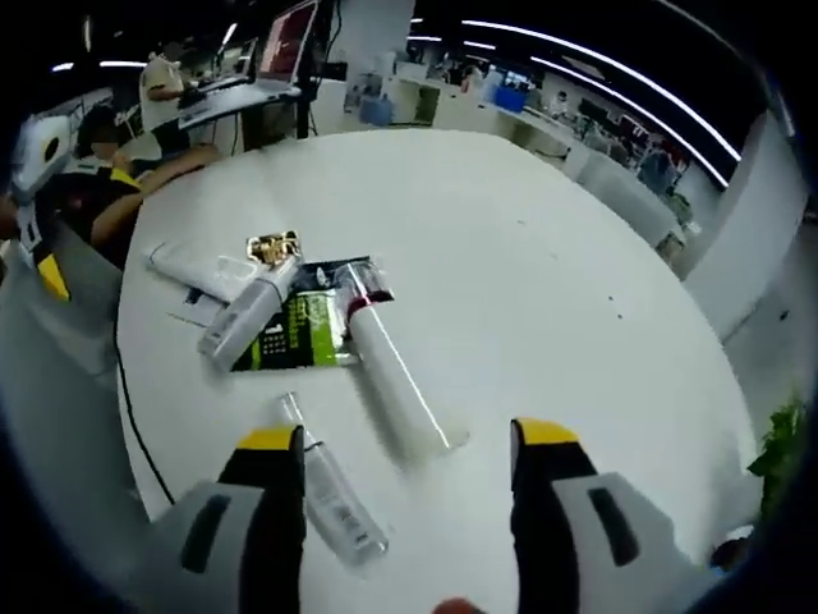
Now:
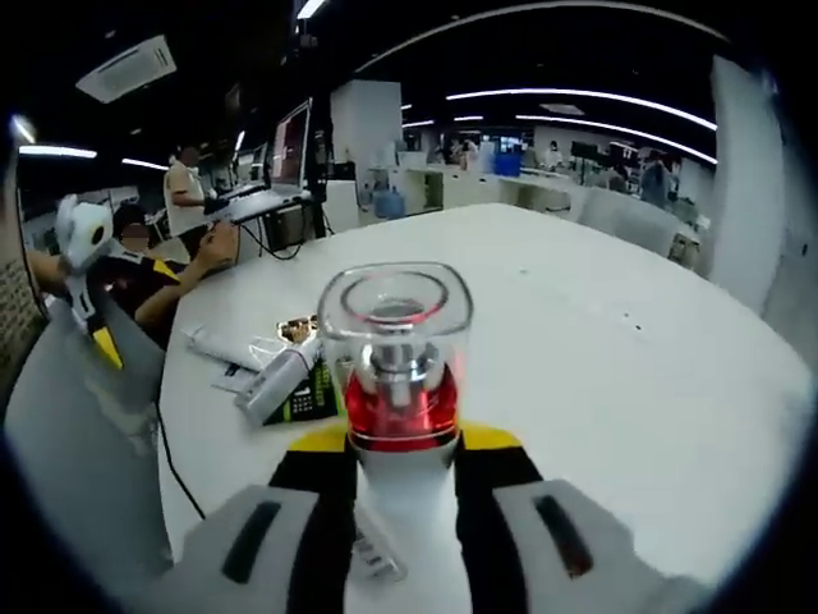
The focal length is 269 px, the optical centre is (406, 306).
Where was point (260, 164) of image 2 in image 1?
[247, 57]
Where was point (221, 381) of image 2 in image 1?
[181, 310]
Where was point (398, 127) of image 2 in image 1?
[403, 38]
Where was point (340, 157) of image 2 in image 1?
[333, 57]
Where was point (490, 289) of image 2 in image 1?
[482, 230]
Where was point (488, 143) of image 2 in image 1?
[495, 74]
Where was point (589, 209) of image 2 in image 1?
[589, 171]
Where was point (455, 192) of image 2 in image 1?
[450, 111]
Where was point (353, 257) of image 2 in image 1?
[336, 166]
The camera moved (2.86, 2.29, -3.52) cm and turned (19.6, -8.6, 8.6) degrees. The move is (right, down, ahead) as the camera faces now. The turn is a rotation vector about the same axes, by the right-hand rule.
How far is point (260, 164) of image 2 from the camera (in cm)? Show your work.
In image 1: (247, 57)
Lens distortion: too large to triangulate
Estimated depth ≈ 129.1 cm
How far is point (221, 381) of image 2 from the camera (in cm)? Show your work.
In image 1: (181, 310)
Lens distortion: too large to triangulate
Estimated depth ≈ 25.2 cm
